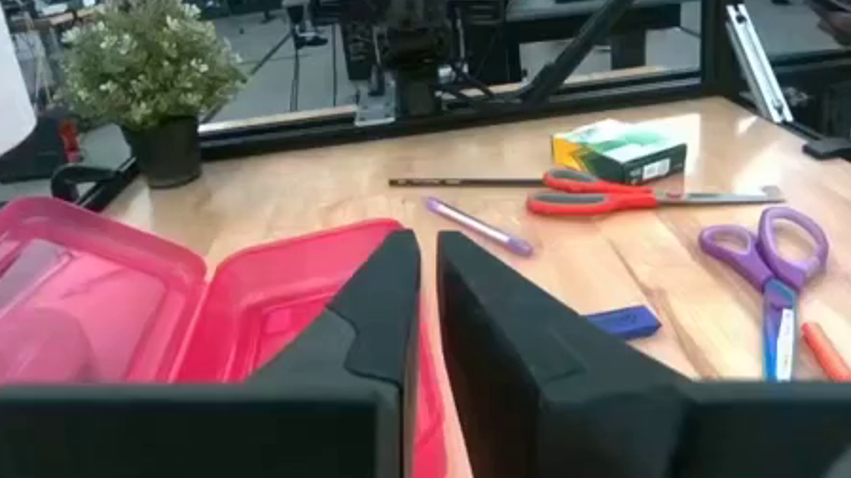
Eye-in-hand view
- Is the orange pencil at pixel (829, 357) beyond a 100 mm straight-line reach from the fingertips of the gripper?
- Yes
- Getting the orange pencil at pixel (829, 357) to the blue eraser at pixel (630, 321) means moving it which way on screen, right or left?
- Left
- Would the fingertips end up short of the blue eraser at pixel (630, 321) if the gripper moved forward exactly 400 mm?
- No
